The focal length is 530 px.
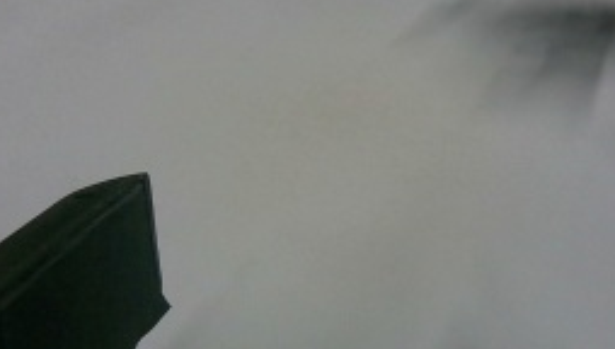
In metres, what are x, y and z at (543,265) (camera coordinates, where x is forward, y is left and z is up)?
(0.224, -0.105, -0.041)

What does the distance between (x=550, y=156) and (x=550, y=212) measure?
45 mm

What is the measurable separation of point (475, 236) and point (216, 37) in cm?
23.4

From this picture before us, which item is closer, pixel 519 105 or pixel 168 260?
pixel 168 260

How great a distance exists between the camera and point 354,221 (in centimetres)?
24.6

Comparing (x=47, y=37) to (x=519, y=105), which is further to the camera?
(x=47, y=37)

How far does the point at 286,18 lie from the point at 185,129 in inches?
5.74

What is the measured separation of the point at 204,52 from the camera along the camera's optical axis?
36.3 cm

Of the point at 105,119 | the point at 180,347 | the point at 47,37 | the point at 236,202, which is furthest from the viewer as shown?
the point at 47,37

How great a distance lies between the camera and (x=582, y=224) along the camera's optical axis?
9.49 inches

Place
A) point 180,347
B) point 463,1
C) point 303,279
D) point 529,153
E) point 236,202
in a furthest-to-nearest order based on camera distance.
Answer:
1. point 463,1
2. point 529,153
3. point 236,202
4. point 303,279
5. point 180,347

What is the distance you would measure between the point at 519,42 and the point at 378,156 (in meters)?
0.171

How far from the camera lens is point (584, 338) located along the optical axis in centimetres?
19.8

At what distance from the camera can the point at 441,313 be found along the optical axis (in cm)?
20.8

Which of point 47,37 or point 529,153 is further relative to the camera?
point 47,37

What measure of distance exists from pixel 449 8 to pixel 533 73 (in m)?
0.105

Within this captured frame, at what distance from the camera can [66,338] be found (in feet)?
0.233

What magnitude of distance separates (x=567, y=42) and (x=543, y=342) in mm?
259

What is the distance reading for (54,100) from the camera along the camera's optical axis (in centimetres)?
32.3

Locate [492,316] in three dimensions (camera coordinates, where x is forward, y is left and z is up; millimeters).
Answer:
(207, -76, -58)

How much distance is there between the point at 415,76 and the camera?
0.338 meters

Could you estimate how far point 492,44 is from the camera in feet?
1.204

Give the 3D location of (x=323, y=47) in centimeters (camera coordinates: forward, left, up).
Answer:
(36.7, -1.2, 8.9)
